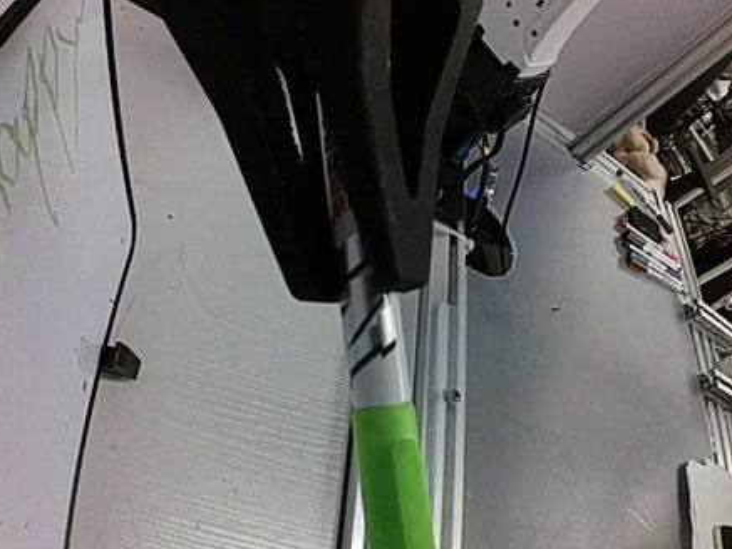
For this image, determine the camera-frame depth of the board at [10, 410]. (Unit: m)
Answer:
0.187
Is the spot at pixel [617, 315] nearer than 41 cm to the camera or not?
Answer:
No.
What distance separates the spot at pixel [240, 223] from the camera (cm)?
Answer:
42.7
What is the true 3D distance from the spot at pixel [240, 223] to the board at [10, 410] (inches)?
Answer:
10.2
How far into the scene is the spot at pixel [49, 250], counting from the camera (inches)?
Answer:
8.4
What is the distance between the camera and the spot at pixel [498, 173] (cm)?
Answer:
64.0
